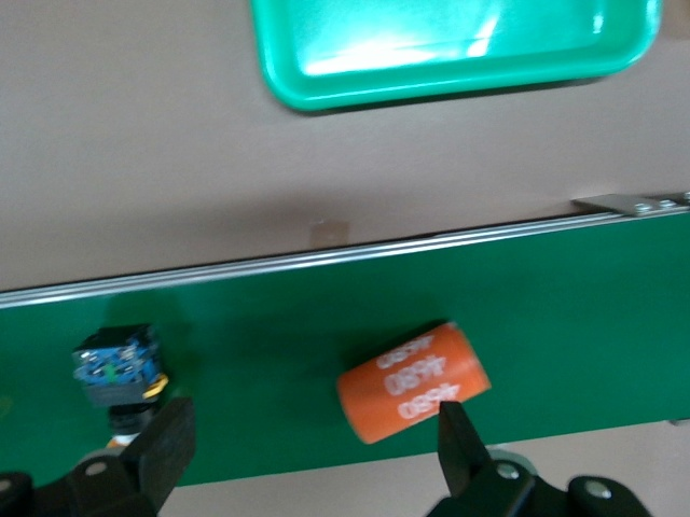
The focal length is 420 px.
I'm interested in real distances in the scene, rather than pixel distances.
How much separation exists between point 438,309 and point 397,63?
6.68 inches

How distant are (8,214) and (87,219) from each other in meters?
0.057

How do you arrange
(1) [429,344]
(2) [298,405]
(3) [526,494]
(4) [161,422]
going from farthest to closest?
(2) [298,405], (1) [429,344], (4) [161,422], (3) [526,494]

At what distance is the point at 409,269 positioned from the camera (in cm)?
25.1

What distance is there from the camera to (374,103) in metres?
0.291

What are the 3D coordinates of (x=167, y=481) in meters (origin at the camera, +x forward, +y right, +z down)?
(0.127, -0.055, 0.068)

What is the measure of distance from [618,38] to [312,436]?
1.101 ft

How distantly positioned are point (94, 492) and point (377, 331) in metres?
0.182

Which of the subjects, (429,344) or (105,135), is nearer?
(429,344)

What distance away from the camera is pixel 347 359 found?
266 mm

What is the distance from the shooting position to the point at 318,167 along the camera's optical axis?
0.992 feet

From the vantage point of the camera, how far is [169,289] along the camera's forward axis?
0.249 metres

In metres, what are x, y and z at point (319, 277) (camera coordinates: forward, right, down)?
(0.250, -0.017, 0.010)

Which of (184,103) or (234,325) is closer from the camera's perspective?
(234,325)

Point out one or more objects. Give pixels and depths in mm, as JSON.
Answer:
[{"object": "orange cylinder", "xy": [413, 381], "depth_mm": 232}]

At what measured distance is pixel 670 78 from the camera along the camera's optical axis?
0.963ft

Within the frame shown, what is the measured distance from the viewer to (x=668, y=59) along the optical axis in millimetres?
290

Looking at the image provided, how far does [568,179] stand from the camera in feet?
1.019
